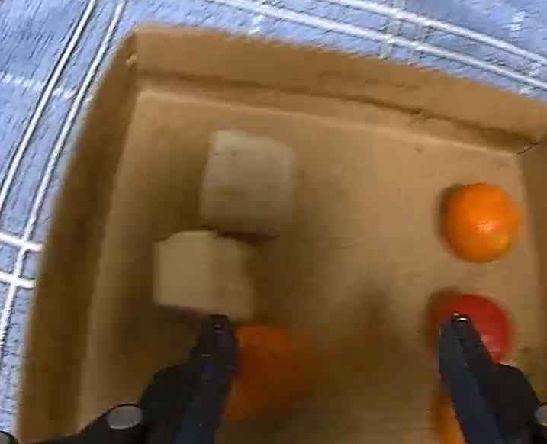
1. What's the distance from my viewpoint to the spot at [383, 210]?
193 mm
2. From the viewpoint of this shot, is the spot at [369, 373] under 400 mm away? Answer yes or no.
Yes
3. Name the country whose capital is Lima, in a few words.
Peru
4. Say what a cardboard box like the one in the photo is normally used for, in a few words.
Holding, storing or shipping things
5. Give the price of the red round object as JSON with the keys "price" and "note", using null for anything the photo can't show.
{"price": null, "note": "The photo can't show what the red object costs."}
6. farther from camera: the spot at [156, 162] than the spot at [35, 329]? Answer yes or no.
Yes
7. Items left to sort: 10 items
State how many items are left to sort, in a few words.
10 items
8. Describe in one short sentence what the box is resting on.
The box is resting on a blue fabric with white lines.
9. Let me know the depth of the cardboard box at pixel [365, 84].
189 mm
